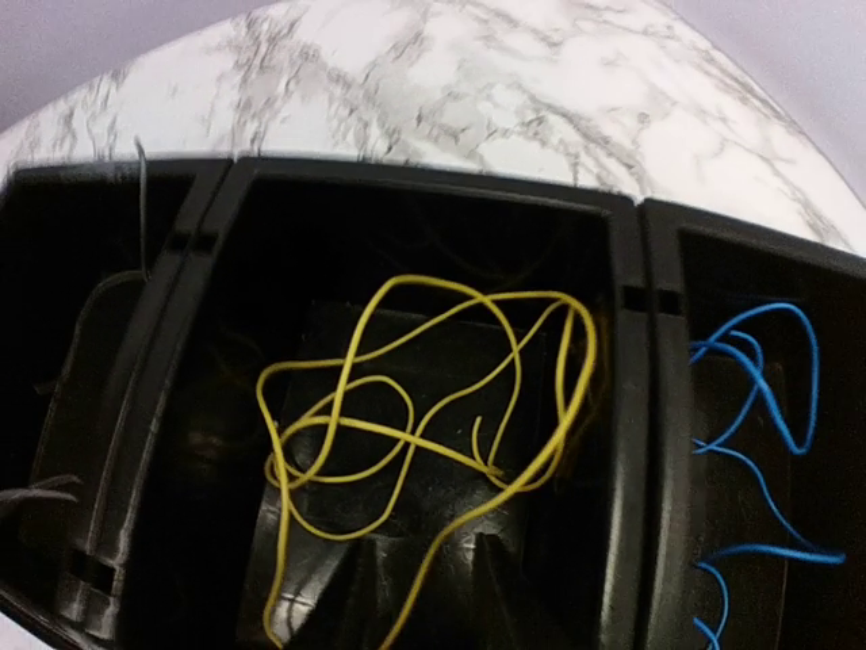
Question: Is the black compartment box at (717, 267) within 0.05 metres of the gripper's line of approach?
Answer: no

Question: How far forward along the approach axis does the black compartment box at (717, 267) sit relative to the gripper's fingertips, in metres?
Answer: 0.058 metres

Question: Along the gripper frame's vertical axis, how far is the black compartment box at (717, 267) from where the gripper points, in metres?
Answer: up 0.048 metres

